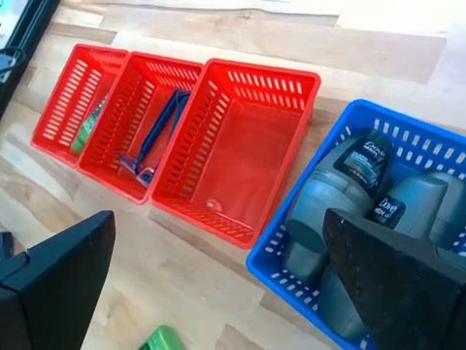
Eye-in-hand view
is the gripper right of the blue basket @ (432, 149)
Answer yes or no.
no
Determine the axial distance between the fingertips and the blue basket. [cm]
11.5 cm
